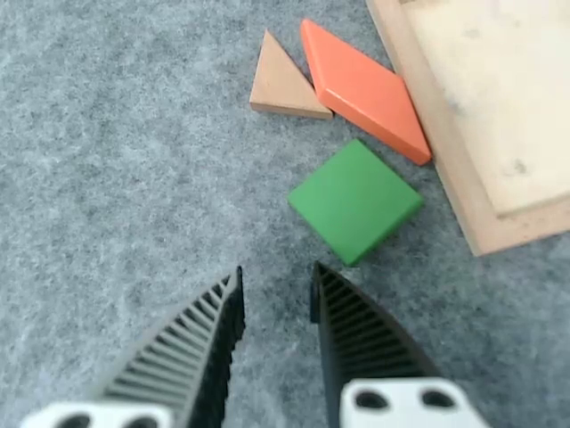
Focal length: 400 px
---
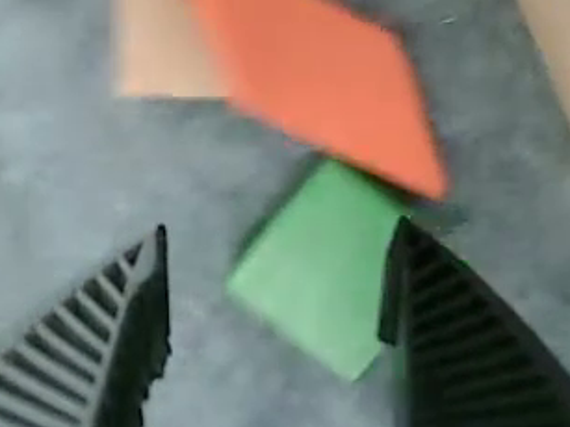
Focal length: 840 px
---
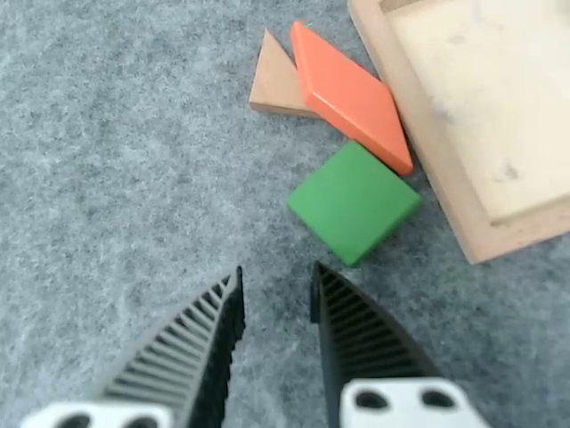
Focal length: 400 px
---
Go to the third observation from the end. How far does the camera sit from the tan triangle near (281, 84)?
15.5 centimeters.
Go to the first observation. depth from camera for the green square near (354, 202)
13.6 centimeters.
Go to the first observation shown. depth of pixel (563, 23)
15.3 centimeters.
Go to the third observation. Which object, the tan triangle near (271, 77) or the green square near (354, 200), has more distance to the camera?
The tan triangle.
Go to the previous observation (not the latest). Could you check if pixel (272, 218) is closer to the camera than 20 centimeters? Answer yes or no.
Yes.
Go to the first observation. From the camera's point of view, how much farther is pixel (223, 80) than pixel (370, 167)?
3.2 centimeters.
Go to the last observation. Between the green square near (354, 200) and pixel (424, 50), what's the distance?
6.5 centimeters.
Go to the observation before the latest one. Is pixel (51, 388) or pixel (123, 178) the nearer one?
Pixel (51, 388).
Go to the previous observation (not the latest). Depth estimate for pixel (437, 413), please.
9.3 centimeters.
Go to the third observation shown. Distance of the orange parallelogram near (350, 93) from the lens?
14.5 centimeters.
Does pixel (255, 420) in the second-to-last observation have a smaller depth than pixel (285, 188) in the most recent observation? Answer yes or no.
No.
